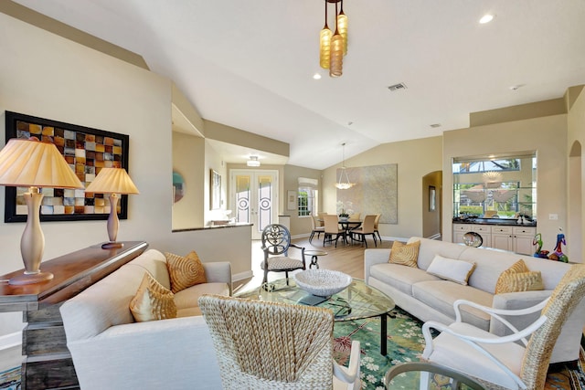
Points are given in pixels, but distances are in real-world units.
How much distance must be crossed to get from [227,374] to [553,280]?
2534 millimetres

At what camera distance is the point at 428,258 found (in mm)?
3076

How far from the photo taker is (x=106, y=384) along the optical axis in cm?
113

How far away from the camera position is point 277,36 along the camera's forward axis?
2.85 metres

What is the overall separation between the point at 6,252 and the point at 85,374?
1907 mm

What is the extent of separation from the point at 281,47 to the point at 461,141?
4.37 m

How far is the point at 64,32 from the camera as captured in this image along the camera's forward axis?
2.52m

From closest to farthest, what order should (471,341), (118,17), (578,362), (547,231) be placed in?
(471,341) → (578,362) → (118,17) → (547,231)

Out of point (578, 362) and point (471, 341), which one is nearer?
point (471, 341)

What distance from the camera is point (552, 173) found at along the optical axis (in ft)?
14.5

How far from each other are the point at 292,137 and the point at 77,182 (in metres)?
5.45

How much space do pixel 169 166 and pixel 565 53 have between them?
17.3 feet

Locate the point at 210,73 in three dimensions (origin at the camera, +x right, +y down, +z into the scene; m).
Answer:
(-1.19, -1.78, 3.61)

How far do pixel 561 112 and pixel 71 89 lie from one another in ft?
24.5

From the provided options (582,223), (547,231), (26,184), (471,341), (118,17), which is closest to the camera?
(26,184)

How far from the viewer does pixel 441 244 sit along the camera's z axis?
3082mm

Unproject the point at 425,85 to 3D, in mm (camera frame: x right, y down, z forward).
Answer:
(2210, -1823, 4105)

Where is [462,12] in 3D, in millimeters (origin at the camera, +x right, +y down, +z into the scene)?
(1695, -1818, 2457)

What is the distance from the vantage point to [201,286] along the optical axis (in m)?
2.37

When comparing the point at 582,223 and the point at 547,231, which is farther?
the point at 547,231

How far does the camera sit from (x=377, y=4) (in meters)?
2.37

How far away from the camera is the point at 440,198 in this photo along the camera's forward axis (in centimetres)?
969

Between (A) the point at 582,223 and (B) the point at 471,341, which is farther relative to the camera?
(A) the point at 582,223
